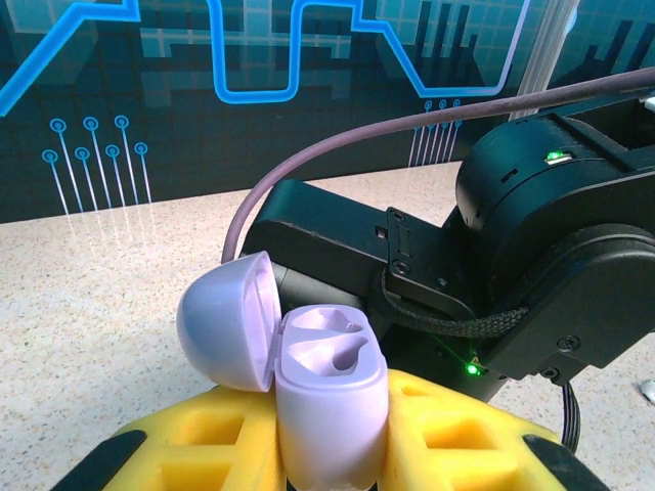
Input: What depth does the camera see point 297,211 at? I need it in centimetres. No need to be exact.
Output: 15 centimetres
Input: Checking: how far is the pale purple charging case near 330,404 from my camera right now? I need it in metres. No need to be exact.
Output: 0.06 metres
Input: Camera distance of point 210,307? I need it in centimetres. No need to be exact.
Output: 7 centimetres
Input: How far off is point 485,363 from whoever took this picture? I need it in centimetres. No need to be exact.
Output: 13 centimetres
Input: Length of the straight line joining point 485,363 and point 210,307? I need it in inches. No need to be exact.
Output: 4 inches
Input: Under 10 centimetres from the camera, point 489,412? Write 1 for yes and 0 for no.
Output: 1
